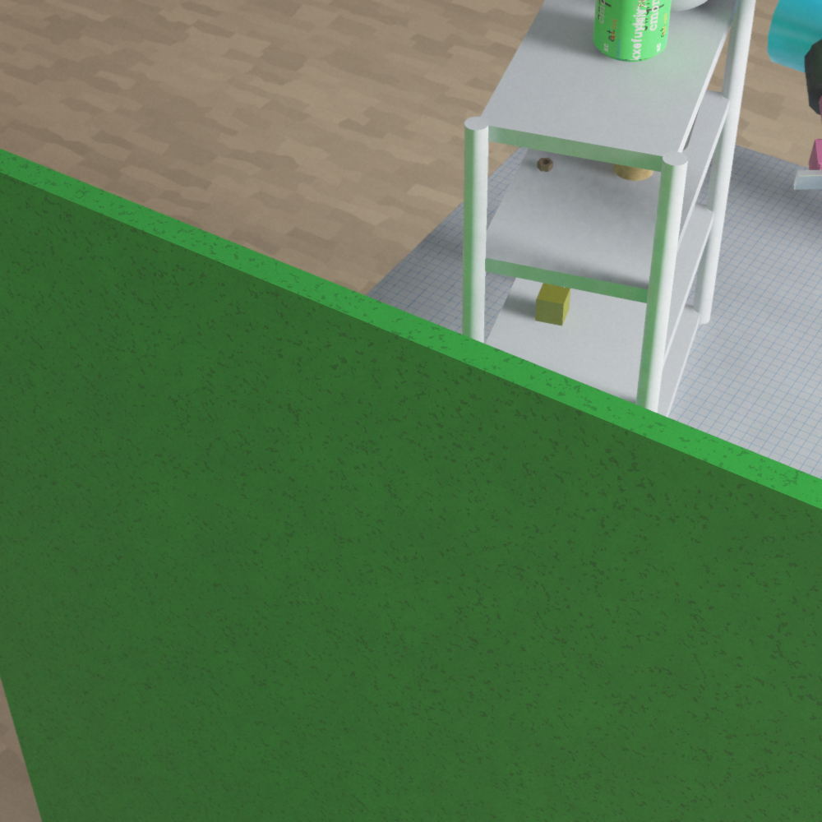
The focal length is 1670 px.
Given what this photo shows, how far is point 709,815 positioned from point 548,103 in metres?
0.62

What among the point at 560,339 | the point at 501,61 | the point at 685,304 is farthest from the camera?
the point at 501,61

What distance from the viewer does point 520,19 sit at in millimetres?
3802

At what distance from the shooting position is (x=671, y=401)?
1.74 meters

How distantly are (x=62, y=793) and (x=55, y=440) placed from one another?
21.56 inches

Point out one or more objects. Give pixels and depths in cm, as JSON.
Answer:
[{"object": "nut", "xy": [545, 164], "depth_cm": 155.2}]

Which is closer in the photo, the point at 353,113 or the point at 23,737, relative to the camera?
the point at 23,737

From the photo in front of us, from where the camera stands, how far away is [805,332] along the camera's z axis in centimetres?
182.6

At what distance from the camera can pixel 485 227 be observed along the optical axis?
1437mm

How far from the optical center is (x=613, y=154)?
53.03 inches

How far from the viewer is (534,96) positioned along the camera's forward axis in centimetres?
139.9

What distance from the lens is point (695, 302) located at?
1825mm

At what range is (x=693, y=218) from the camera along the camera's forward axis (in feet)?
5.67

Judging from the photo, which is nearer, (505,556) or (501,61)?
(505,556)

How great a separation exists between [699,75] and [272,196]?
1964mm

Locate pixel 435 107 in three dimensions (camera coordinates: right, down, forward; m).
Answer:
(0.051, -0.645, 3.539)

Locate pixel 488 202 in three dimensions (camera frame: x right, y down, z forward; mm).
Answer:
(94, -251, 2009)

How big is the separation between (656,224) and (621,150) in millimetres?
72
